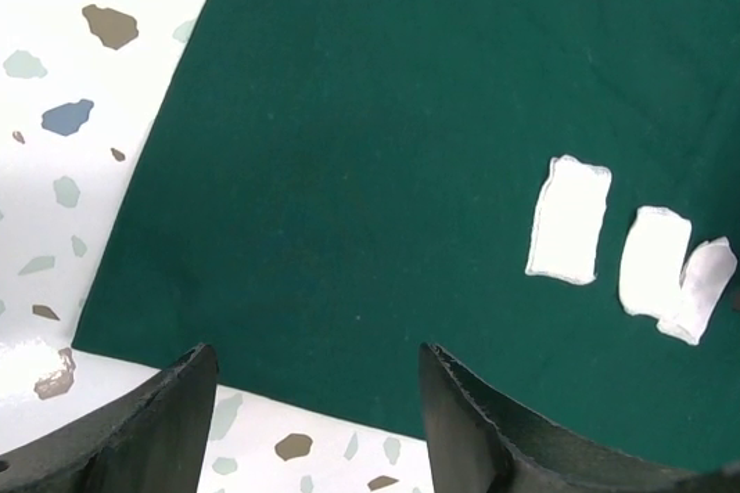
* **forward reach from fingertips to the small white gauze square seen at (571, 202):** 5.8 inches
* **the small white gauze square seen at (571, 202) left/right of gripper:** right
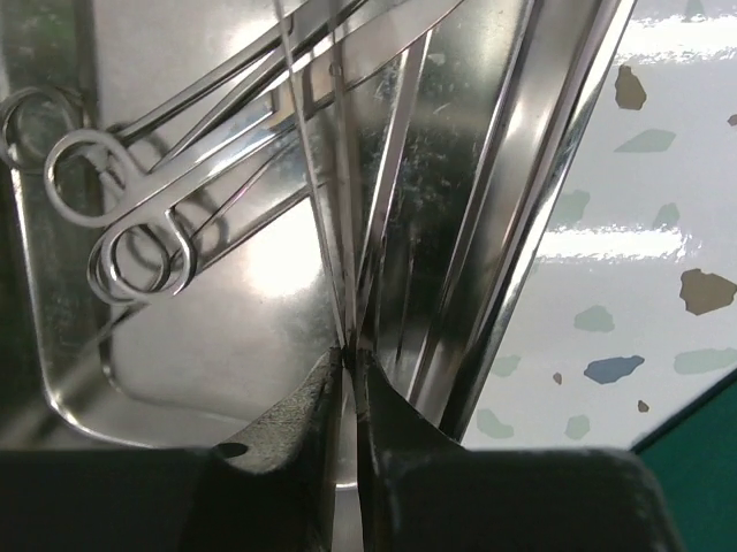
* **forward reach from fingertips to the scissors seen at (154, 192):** 1.2 inches
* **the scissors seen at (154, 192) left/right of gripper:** left
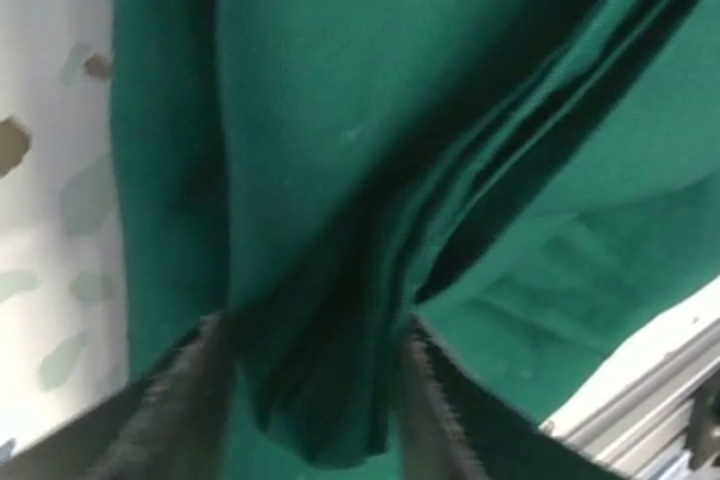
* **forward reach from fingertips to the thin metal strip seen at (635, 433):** 4.8 inches
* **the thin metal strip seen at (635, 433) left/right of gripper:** right
